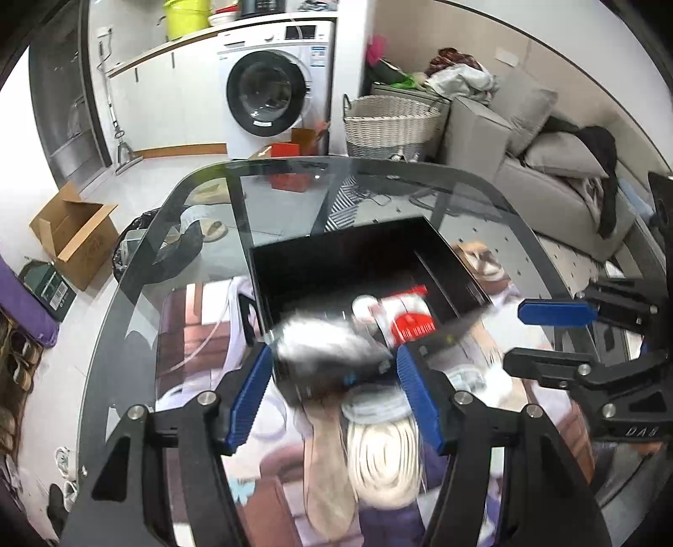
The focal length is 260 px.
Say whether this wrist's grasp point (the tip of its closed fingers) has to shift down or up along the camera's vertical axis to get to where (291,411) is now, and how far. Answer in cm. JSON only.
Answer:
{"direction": "down", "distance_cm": 7.3}

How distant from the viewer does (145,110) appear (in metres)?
1.171

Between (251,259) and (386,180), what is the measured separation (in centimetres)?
35.9

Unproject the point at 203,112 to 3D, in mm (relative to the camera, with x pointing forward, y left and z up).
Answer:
(1200, 811, 1036)

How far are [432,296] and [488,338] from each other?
0.084 meters

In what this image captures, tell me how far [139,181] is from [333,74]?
4.529ft

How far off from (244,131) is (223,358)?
4.486 feet

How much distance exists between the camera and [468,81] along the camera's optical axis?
92.8cm

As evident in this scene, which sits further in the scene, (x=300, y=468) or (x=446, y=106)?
(x=446, y=106)

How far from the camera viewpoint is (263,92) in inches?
41.24

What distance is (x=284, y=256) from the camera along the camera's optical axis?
0.233 metres

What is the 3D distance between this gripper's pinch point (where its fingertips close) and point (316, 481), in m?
0.123

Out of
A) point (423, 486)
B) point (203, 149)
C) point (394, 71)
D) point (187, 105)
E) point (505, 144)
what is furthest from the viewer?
point (203, 149)

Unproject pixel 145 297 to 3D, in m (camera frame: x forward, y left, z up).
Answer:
(0.273, 0.249, -0.023)

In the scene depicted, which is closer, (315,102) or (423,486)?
(423,486)

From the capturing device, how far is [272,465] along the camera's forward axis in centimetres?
15.9

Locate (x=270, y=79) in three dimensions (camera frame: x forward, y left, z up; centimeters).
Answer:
(97.8, 32.1, 100.5)

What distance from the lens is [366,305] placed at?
24.1 centimetres

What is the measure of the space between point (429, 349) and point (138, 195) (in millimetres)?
1692

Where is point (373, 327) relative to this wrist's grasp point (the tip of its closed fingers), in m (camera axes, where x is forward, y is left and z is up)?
(0.095, -0.035, -0.007)

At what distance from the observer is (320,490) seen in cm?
14.9

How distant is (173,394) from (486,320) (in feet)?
1.086

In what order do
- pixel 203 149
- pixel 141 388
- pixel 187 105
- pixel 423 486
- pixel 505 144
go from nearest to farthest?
pixel 423 486, pixel 141 388, pixel 505 144, pixel 187 105, pixel 203 149

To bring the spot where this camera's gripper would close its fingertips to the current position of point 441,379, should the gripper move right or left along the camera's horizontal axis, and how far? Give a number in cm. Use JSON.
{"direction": "right", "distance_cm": 3.9}

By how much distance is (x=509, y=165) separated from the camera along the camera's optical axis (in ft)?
2.894

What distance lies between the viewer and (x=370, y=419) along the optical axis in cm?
17.6
